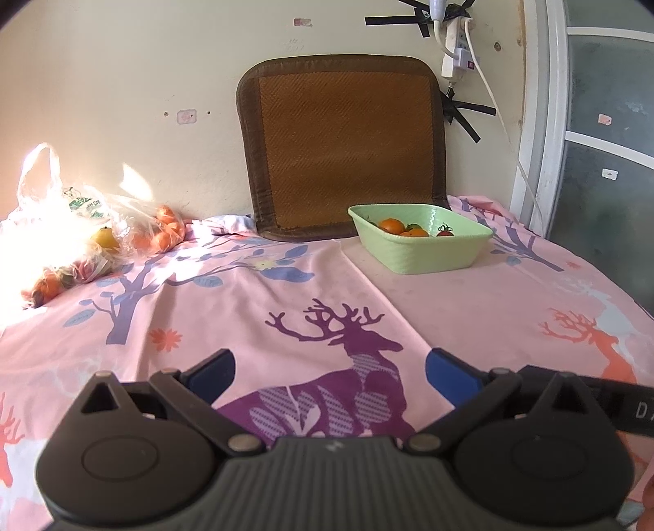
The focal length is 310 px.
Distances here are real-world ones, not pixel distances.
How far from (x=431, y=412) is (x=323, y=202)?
16.64 inches

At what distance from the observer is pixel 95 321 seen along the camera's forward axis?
0.248 metres

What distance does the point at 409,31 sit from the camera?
422 millimetres

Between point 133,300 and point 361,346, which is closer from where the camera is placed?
point 361,346

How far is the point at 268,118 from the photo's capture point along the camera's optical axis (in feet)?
1.450

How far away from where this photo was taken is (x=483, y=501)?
39 mm

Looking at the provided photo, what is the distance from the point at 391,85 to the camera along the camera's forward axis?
1.499ft

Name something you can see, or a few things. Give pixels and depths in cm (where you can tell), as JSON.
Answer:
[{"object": "small tomato", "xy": [444, 232]}, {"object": "light green basin", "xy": [425, 255], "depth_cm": 34.4}, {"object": "brown woven cushion", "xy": [348, 151], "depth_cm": 50.1}, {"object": "glass door", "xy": [605, 135]}]

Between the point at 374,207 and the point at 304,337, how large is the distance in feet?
0.928

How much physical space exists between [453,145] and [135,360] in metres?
0.651

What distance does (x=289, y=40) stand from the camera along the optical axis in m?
0.390

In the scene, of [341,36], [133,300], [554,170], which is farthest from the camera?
[554,170]

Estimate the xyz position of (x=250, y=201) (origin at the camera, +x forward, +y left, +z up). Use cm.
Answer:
(51.6, 14.9, 14.1)

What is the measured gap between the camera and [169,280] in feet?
1.048

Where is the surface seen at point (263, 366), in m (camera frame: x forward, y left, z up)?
(0.221, 0.054, -0.065)

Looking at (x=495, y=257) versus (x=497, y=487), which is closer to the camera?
(x=497, y=487)

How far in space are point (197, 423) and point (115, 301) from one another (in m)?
0.304

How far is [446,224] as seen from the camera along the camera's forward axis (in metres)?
0.460
